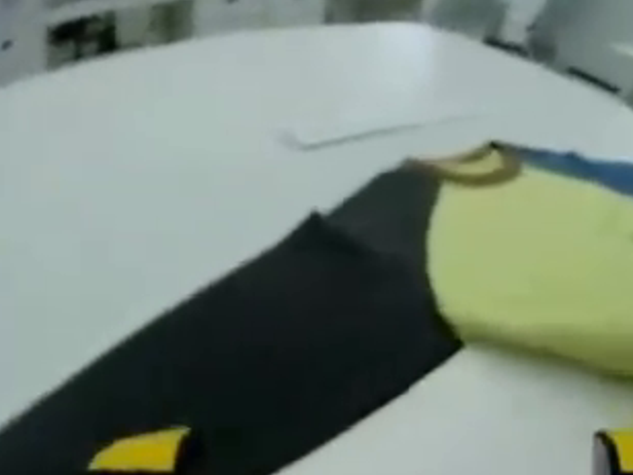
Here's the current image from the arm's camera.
line length the dark grey panel at (233, 367) to the garment at (603, 286): 25.9 centimeters
the darker ribbed collar at (475, 163) distance from lens: 40.6 centimeters
the garment at (603, 286) depth: 26.8 centimeters
the white table at (27, 243) depth estimate: 30.2 centimeters
depth of the spot at pixel (290, 233): 31.3 centimeters
